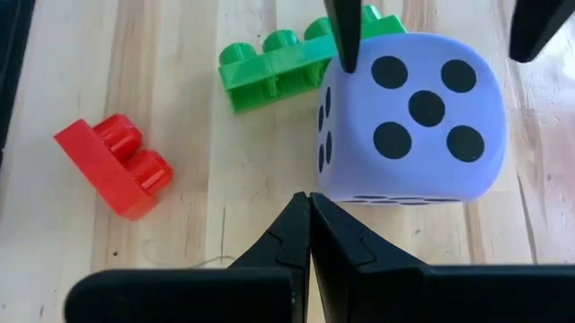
Along the camera's depth axis, how much farther is the spot at (121, 48) than the spot at (411, 72)? [m] Number only.
=> 0.085
Given the spot at (339, 161) and the spot at (222, 224), return the one farther from the camera.
=> spot at (222, 224)
When you look at this photo, can you tell me which of the two, the spot at (473, 139) or the spot at (72, 276), is positioned farther away from the camera that took it?
=> spot at (72, 276)
From where this photo was taken, how far away is the spot at (523, 258)? [m] Number only.
=> 0.197
